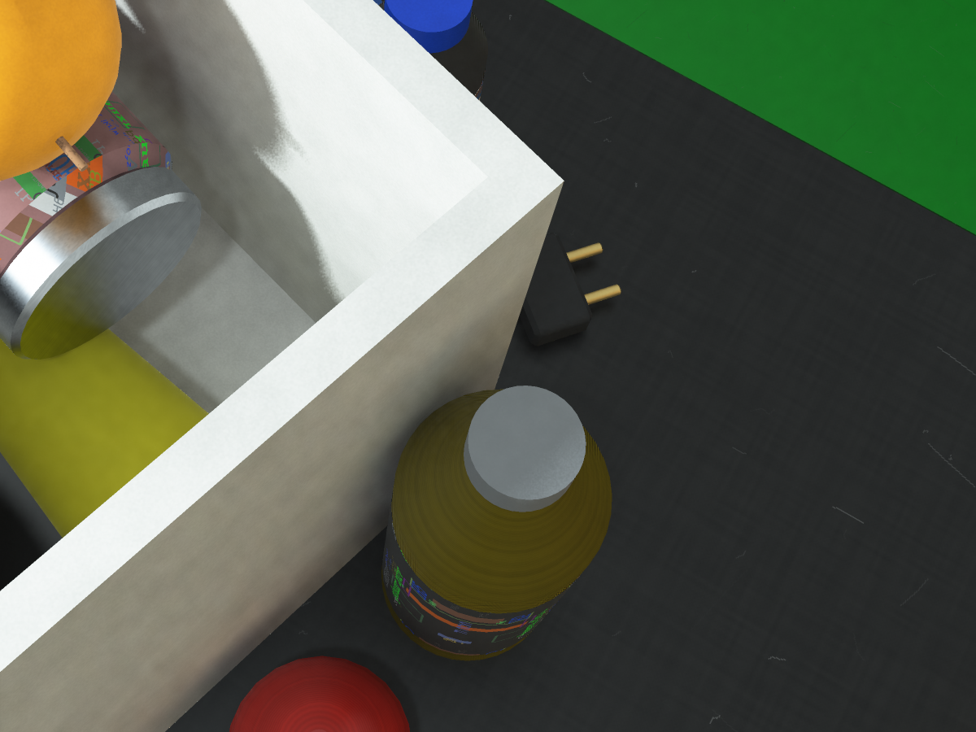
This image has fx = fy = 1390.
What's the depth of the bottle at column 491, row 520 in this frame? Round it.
37 centimeters
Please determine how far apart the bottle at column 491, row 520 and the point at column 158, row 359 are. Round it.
21 centimeters
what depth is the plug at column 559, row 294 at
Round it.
54 centimeters
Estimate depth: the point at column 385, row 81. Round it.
33 centimeters
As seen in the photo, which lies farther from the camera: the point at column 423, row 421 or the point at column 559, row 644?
the point at column 559, row 644
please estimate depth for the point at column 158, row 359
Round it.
53 centimeters
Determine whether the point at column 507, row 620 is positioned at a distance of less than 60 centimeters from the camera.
yes
